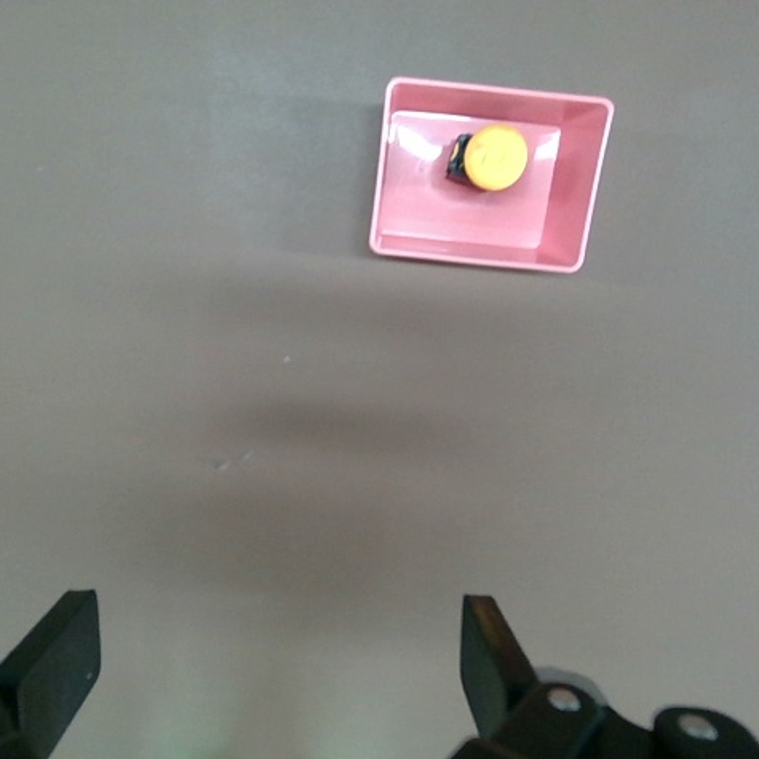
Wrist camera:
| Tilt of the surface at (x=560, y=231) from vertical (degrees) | 6 |
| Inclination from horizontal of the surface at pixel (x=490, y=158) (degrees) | 2 |
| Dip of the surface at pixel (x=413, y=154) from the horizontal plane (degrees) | 2 |
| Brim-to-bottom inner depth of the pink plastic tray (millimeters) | 65 |
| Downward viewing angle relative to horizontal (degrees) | 73 |
